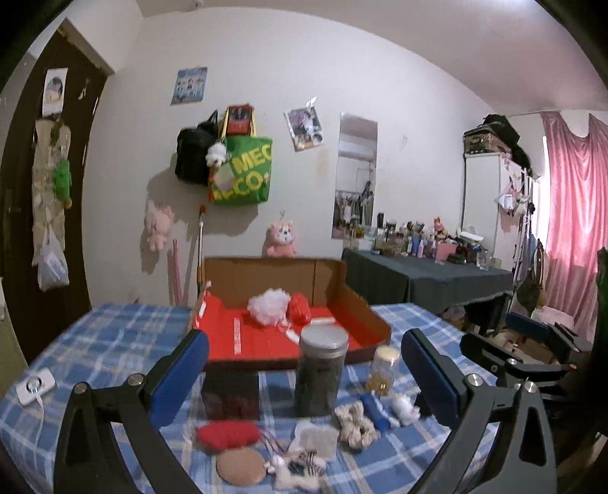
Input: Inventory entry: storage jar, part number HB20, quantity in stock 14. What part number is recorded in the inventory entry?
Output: HB20
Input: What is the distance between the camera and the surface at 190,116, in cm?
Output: It's roughly 109.9cm from the lens.
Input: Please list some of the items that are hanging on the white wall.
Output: Bags, plush toys, posters and a mirror
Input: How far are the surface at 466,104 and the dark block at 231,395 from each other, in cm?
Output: It comes to 289.0cm.
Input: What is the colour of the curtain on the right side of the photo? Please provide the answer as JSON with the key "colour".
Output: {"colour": "pink"}
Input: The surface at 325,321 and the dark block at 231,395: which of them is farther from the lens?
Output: It's the surface at 325,321.
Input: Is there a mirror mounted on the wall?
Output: Yes, a mirror is mounted on the wall.
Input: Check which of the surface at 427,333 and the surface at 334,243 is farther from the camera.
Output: The farther one is the surface at 334,243.
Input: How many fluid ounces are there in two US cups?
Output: There are 16 US fluid ounces in two US cups.
